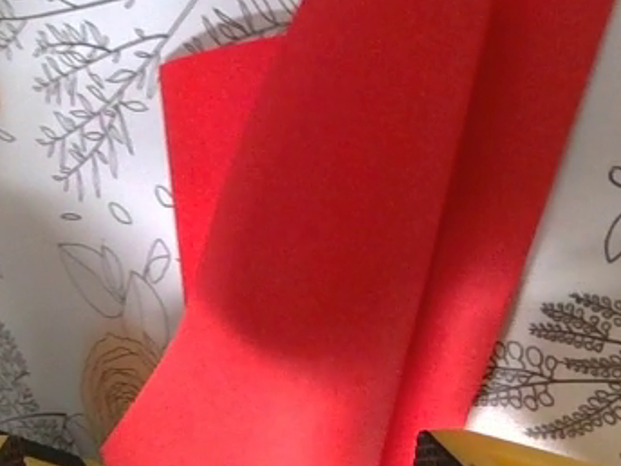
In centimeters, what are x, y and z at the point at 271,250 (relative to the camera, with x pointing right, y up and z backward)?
(-0.6, -0.2, -10.3)

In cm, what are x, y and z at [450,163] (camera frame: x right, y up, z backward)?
(1.8, 0.9, -9.6)

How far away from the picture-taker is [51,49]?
0.509 feet

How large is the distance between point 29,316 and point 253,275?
10.3 cm

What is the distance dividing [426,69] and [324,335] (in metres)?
0.040

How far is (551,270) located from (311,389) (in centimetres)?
3.8

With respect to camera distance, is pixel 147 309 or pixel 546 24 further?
pixel 147 309

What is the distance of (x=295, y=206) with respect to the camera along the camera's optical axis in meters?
0.100

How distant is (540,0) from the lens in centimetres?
9.2

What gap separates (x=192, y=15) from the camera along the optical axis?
128 millimetres

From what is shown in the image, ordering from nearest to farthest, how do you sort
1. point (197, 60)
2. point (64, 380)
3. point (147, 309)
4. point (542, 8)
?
point (542, 8) < point (197, 60) < point (147, 309) < point (64, 380)

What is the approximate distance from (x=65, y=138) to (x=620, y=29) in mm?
116

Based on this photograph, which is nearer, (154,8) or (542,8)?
(542,8)

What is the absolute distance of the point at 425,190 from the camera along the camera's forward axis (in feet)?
0.319

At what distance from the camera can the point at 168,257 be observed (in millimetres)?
144

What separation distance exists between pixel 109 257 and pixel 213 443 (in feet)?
0.185

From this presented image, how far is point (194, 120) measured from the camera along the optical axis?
0.130 metres

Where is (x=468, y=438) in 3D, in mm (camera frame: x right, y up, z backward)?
(19, -25, -91)

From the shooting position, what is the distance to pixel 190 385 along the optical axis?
11.6 cm

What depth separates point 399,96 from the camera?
9.4 cm

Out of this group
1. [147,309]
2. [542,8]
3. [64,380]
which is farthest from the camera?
[64,380]
